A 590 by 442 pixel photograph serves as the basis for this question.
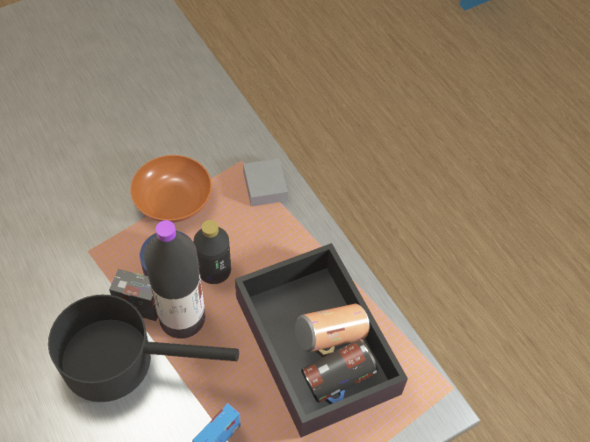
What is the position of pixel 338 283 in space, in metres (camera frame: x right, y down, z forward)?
(0.084, 0.121, 1.533)

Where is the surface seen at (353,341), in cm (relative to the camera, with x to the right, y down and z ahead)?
(10.5, 21.8, 143.3)

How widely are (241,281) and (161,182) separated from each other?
0.337m

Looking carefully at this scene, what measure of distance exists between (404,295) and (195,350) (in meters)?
1.263

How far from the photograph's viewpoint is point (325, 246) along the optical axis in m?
1.515

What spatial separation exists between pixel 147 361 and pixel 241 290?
21.1cm

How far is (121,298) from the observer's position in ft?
4.648

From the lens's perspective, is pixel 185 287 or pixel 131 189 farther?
pixel 131 189

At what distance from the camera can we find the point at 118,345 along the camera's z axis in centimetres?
146.5

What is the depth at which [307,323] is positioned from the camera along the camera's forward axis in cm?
137.7

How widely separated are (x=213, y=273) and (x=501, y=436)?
1.169m

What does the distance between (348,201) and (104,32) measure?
1082 mm

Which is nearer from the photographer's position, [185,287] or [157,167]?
[185,287]

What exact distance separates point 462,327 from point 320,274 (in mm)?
1020

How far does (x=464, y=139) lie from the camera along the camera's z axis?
112.65 inches

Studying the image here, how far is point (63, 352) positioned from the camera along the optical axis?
1.450m

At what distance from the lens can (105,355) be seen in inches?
57.17

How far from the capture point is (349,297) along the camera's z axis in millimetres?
1494

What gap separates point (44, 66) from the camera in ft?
6.096

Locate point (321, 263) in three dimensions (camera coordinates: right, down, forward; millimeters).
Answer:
(52, 83, 1547)
